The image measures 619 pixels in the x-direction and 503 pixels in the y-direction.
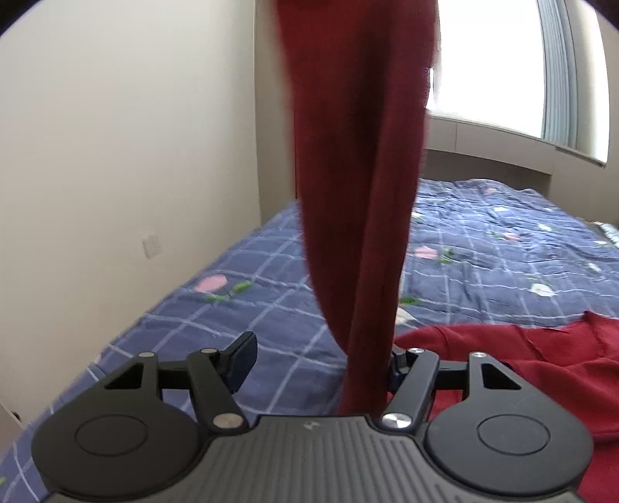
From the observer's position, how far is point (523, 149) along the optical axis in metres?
1.256

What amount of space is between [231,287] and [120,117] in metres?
0.953

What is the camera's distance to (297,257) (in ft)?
1.539

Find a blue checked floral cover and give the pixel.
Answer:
[503, 251]

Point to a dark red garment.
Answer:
(356, 173)

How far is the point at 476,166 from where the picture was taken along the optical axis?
153.1 cm

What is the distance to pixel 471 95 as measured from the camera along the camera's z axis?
64.77 inches

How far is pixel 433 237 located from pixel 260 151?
61.04 inches

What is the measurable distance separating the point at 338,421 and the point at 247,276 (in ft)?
1.196

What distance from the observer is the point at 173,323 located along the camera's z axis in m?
0.309

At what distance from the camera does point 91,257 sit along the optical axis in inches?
31.90

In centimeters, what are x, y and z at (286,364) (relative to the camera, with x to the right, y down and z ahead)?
(-2.5, 9.3, 26.4)

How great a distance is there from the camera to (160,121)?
0.993 meters

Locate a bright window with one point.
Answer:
[491, 58]

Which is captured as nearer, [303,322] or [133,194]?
[303,322]

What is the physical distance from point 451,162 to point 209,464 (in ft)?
6.303

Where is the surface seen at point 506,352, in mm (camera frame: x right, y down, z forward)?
(206, 90, 244)

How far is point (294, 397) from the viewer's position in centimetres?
23.0

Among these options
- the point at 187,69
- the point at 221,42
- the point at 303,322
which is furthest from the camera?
the point at 221,42

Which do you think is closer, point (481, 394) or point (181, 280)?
point (481, 394)

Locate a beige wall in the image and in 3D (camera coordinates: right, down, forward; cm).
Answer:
(115, 154), at (-74.1, -42.7, 83.0)
